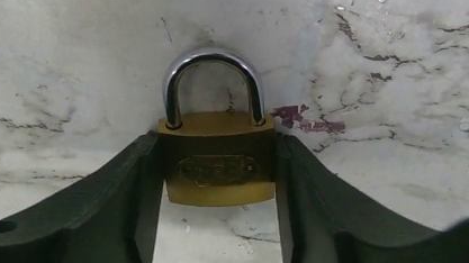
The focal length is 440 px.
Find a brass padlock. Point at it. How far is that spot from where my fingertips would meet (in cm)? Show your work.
Where the fingertips would meet: pixel (218, 144), depth ≈ 14.9 cm
Brass padlock: pixel (218, 151), depth ≈ 13.8 cm
Ahead = object depth − fingertip depth = 13.8 − 14.9 = -1.1 cm
Right of the fingertips ≈ 0.0 cm
Down from the fingertips ≈ 0.1 cm
Straight-line distance = √(ahead² + right² + down²) = √((-1.1)² + 0.0² + 0.1²) = 1.1 cm
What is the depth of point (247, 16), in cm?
12.7
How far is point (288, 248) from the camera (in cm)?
11.8
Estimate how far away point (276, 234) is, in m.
0.177
